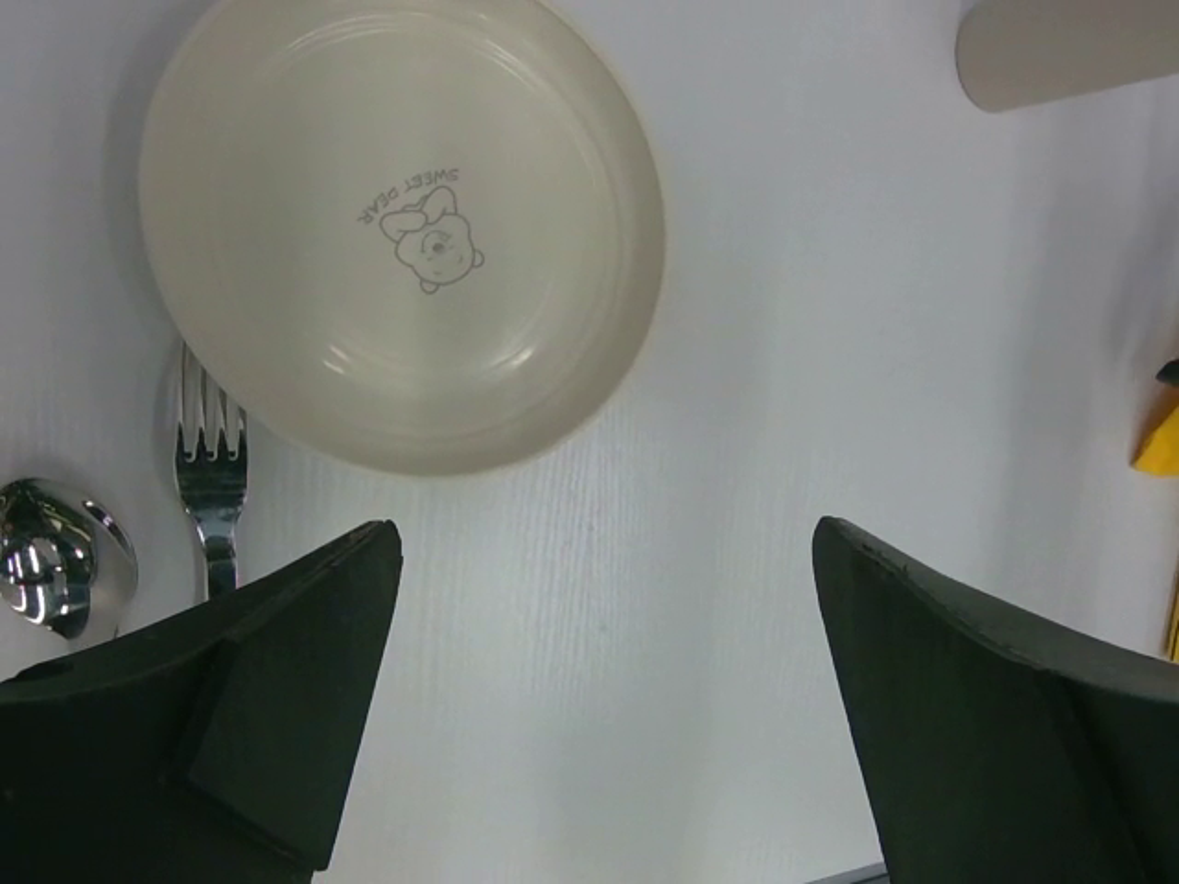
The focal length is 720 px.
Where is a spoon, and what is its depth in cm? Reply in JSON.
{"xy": [67, 560], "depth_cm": 23.5}
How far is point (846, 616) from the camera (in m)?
0.13
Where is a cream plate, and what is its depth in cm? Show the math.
Position in the image: (402, 201)
Opposite edges: (146, 237), (664, 237)
Size in the image = 664 - 146 = 518 px
Physical size ≈ 20.0 cm
Depth = focal length × physical size / size in the image = 720 × 20.0 / 518 = 27.8 cm
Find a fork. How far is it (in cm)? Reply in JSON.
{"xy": [210, 422], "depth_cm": 26.5}
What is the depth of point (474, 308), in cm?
30.4
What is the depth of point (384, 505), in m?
0.30
